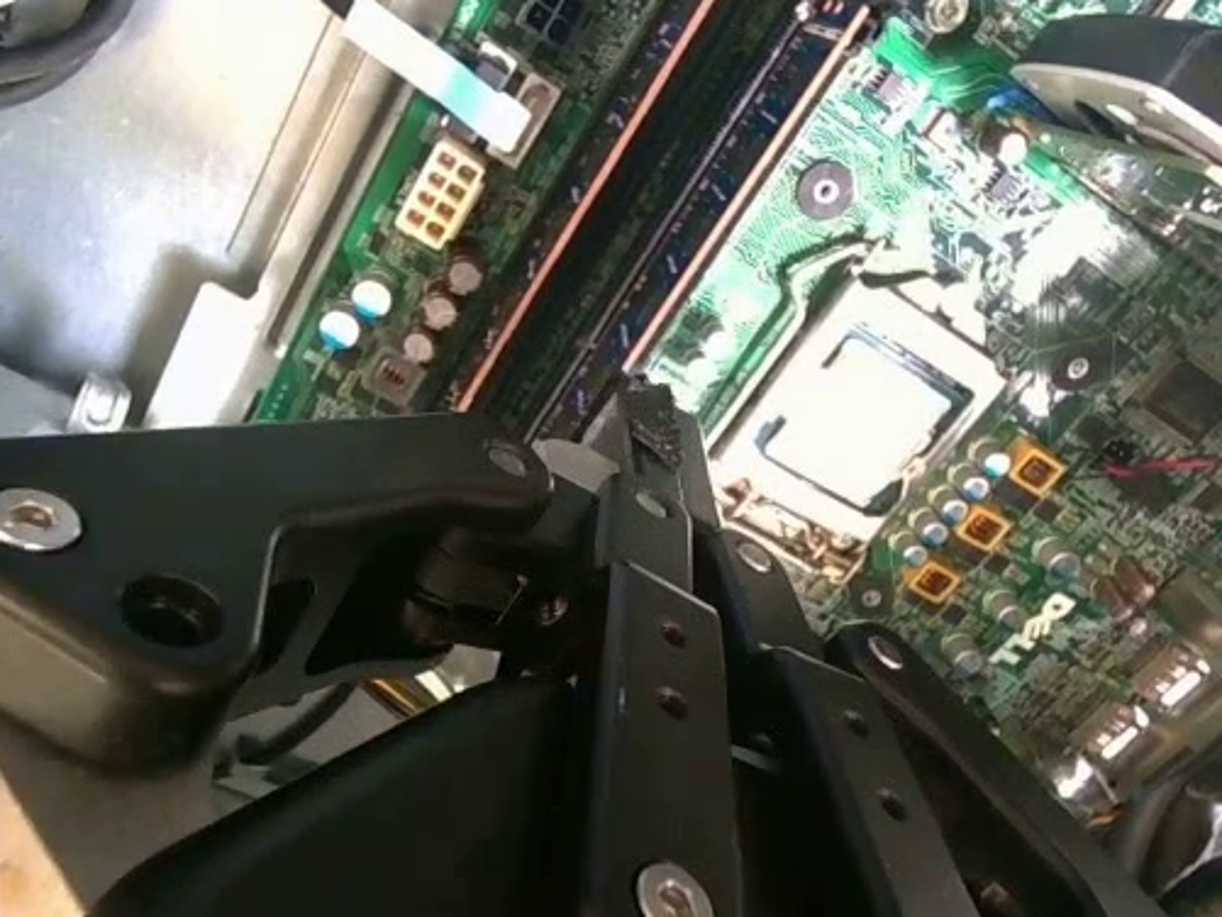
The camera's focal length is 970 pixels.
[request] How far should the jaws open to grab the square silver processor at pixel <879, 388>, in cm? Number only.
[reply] 5.6
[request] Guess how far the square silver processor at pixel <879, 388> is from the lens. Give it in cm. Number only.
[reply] 21.7
